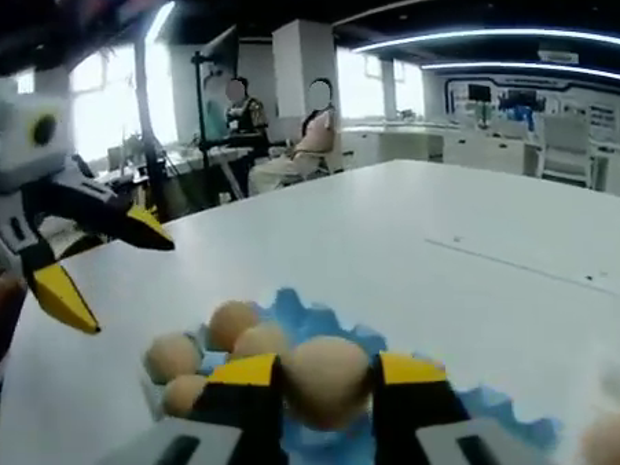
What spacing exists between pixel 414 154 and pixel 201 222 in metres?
3.029

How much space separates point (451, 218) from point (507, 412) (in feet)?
1.289

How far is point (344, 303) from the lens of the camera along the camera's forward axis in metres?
0.278

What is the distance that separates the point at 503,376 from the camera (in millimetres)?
157

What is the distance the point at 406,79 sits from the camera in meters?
5.388

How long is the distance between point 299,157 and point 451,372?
2061 mm

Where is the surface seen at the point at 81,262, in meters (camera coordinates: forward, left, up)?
(0.421, 0.437, -0.061)

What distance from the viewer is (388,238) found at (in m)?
0.405

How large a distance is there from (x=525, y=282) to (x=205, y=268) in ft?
1.311

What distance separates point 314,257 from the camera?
37.6cm

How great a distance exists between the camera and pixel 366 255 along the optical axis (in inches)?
14.48

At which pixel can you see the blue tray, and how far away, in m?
(499, 412), 0.110 m

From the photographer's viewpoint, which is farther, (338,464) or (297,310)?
(297,310)

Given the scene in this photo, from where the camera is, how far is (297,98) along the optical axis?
3.963 meters

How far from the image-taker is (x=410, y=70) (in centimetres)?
535.3

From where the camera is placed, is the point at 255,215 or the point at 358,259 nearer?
the point at 358,259

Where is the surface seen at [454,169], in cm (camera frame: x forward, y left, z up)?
(81.0, -45.2, 19.5)

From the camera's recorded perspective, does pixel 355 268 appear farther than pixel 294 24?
No
